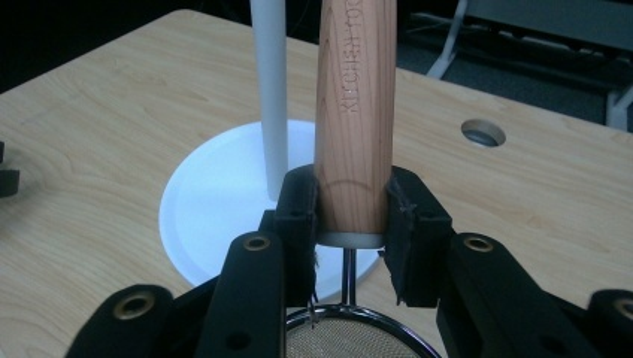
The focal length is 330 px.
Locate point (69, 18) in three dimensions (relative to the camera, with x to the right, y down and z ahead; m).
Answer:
(-0.827, -0.537, 1.080)

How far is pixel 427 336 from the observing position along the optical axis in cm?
22.9

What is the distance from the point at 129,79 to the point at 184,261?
31.1 cm

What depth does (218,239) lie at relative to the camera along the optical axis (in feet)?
0.873

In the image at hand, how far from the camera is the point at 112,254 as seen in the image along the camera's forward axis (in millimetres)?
267

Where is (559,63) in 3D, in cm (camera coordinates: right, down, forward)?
(124.3, -59.0, 164.6)

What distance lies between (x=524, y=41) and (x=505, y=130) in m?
1.840

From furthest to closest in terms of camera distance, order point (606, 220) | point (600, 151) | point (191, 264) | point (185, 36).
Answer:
point (185, 36) > point (600, 151) > point (606, 220) > point (191, 264)

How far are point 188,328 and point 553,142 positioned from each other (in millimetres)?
427

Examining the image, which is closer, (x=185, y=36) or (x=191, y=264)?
(x=191, y=264)

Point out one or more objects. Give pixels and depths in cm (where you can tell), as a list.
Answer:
- wooden handle [354,112]: 9.2 cm
- round mesh strainer [351,339]

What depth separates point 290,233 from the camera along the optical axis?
75 mm

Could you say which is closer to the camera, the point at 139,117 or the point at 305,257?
the point at 305,257

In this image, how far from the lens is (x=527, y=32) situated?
1730mm

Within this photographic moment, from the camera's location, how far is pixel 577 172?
0.334 m

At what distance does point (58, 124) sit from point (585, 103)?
6.120 ft

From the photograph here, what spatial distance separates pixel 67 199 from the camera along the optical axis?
0.303 metres

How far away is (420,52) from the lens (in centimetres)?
171.0
